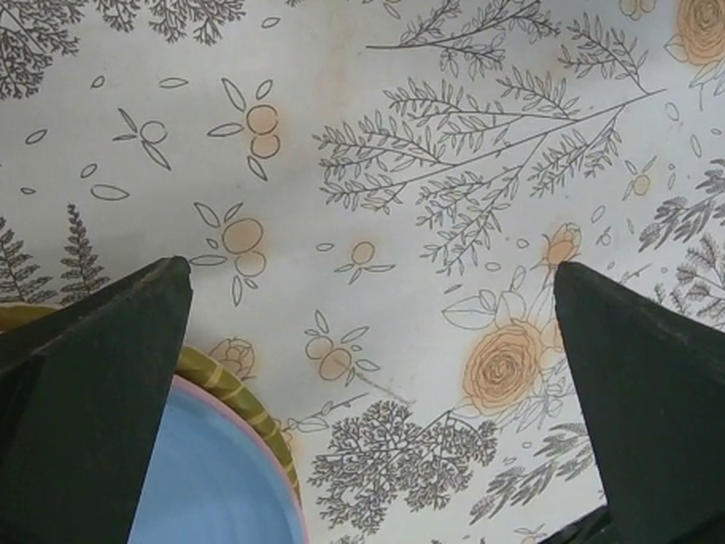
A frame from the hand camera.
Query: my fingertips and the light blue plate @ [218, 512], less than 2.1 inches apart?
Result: No
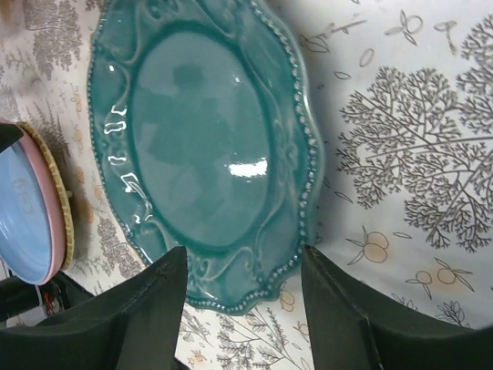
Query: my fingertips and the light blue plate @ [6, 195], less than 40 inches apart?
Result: Yes
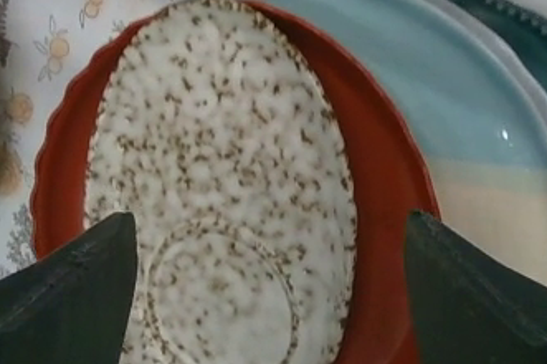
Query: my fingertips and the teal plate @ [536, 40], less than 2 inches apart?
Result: No
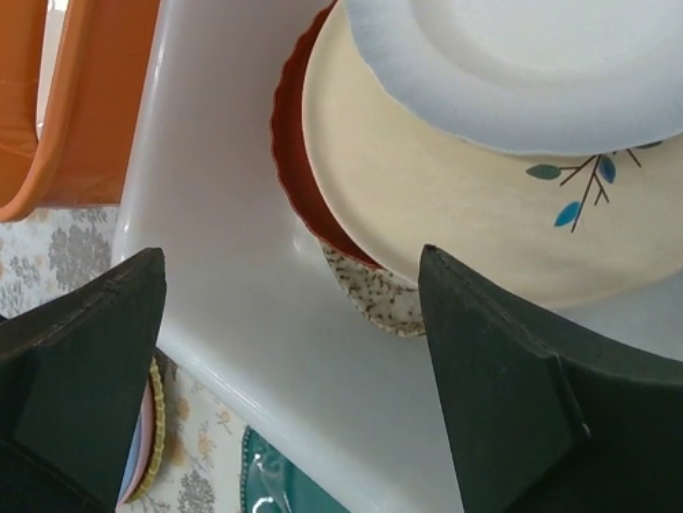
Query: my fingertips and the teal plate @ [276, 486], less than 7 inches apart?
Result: No
